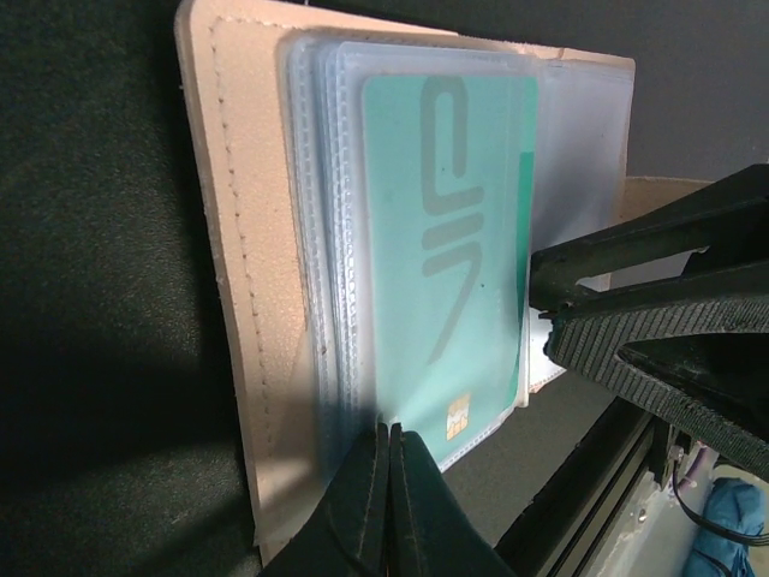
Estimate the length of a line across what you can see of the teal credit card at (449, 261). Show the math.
Actual span: about 8.6 cm
Edge pixels: (449, 76), (449, 462)
Span in pixels = 462 - 76 = 386 px
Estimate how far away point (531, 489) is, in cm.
17.9
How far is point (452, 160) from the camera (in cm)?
9.0
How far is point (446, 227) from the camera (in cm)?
9.3
